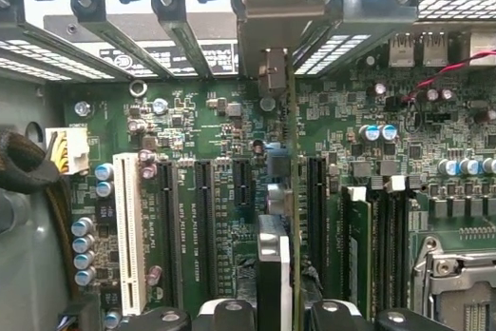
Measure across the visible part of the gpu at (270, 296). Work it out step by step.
Actual size ≈ 1.2 cm
Edge pixels: (256, 297), (291, 296)
Apparent size = √((291 - 256)² + (297 - 296)²) = 35 px
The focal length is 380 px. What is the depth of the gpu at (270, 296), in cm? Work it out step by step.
Depth = focal length · actual size / apparent size = 380 · 1.2 / 35 = 13.0 cm
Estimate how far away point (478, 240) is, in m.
0.216
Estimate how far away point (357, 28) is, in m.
0.103
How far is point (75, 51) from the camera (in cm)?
12.8
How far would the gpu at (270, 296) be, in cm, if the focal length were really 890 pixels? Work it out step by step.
Depth = focal length · actual size / apparent size = 890 · 1.2 / 35 = 30.5 cm
